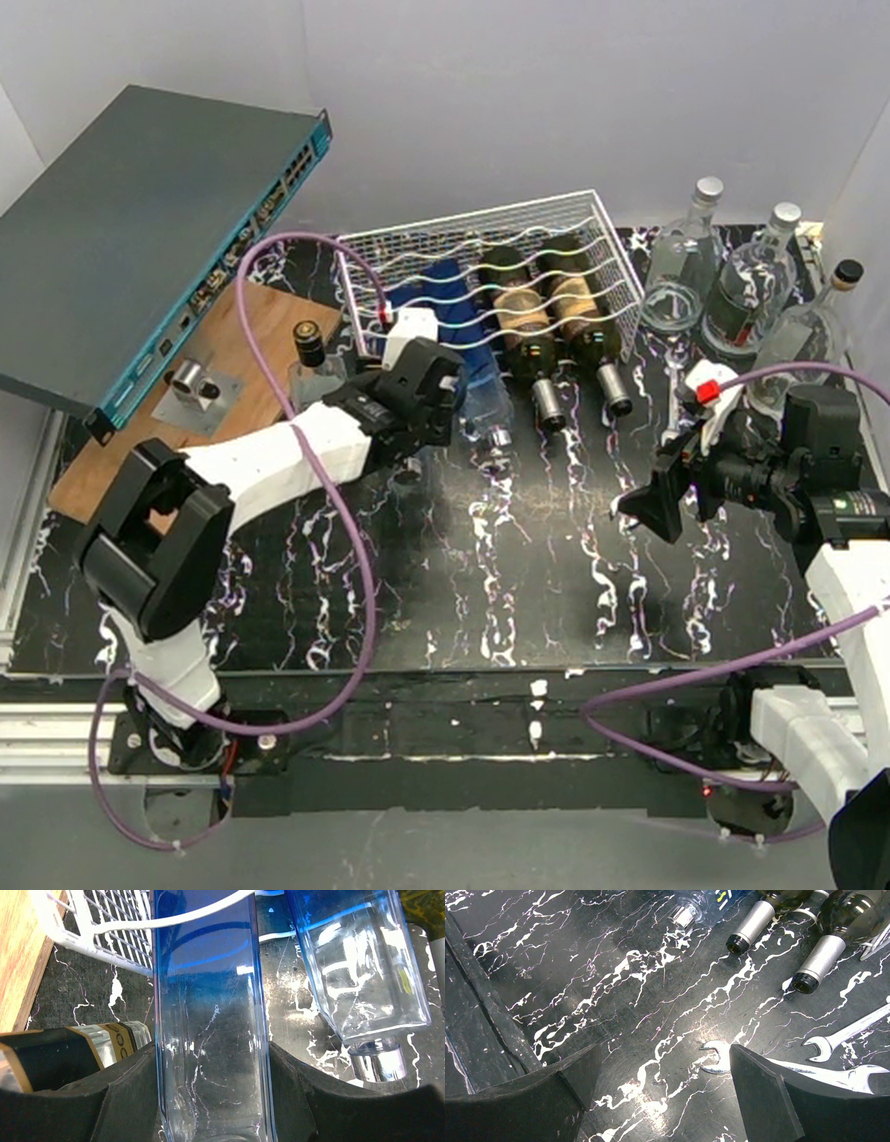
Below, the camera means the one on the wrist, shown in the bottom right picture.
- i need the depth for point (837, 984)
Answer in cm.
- Around 30.4 cm.
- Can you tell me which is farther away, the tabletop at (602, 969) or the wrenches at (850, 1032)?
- I think the tabletop.
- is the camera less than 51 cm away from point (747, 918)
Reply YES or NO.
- YES
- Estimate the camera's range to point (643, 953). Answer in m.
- Roughly 0.351 m.
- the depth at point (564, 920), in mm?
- About 386 mm from the camera.
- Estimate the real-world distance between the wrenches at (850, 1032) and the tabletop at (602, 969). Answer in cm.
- Approximately 35.2 cm.
